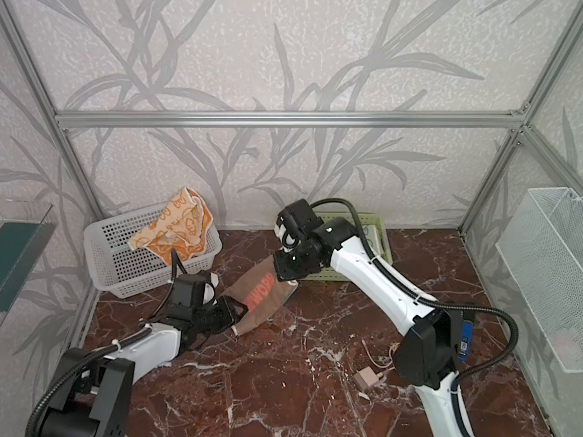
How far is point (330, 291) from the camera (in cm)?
109.1
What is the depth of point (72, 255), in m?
1.099
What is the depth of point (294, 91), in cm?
94.4
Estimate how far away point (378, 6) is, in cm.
80.2
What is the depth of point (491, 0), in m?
0.796
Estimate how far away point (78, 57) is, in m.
0.871
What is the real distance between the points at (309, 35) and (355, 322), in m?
0.714
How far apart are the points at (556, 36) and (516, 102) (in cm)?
15.3
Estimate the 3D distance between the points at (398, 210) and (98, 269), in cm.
94.2
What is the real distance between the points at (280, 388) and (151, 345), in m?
0.421
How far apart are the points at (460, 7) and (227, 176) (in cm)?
69.3
